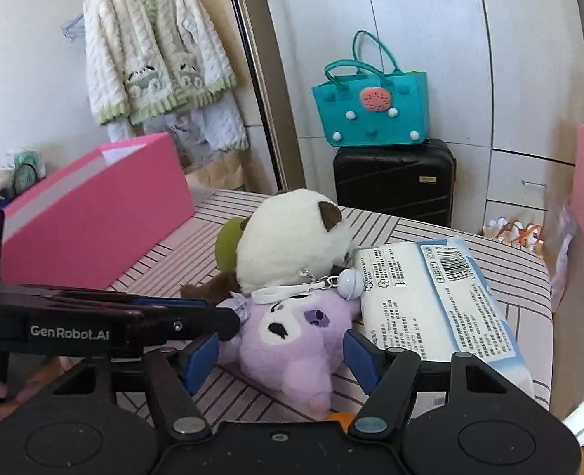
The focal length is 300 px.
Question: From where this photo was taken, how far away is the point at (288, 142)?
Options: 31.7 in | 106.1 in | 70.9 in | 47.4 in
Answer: 47.4 in

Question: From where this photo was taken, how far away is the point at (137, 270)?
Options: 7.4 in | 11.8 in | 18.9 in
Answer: 11.8 in

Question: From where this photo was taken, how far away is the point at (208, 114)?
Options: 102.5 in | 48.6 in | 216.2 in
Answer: 48.6 in

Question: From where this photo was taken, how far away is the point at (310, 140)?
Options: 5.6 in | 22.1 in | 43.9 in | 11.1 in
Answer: 43.9 in

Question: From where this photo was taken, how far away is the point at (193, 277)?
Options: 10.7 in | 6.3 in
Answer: 10.7 in

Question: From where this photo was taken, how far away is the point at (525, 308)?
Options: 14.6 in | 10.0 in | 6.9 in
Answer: 6.9 in

